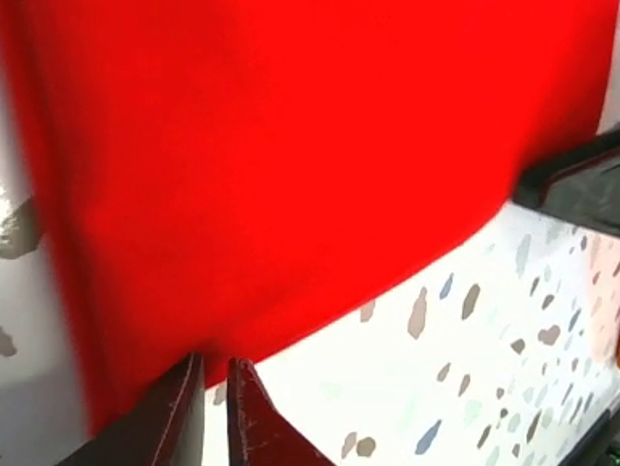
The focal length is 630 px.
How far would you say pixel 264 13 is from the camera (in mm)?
138

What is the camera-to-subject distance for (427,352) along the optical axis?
247mm

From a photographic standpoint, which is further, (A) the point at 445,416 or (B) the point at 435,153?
(A) the point at 445,416

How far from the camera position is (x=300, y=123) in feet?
0.51

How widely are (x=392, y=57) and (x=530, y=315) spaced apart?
0.19m

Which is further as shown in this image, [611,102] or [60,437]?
[611,102]

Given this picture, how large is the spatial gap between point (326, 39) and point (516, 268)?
0.17m

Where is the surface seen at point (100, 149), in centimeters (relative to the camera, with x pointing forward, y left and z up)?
(11.6, 4.0, 1.6)

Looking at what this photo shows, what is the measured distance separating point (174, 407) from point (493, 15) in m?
0.17

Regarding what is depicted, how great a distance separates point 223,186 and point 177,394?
49 millimetres

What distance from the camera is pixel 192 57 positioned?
0.416 feet

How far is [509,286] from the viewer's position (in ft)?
0.95

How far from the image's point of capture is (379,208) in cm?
19.0

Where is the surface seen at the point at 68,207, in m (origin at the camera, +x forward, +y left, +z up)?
(0.116, 0.046, 0.005)

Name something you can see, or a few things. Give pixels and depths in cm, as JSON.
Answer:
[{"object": "red hem", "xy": [287, 83], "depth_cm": 14.9}]

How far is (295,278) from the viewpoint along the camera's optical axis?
0.17 m

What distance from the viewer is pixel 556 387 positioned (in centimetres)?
38.0

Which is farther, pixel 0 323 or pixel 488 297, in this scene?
pixel 488 297
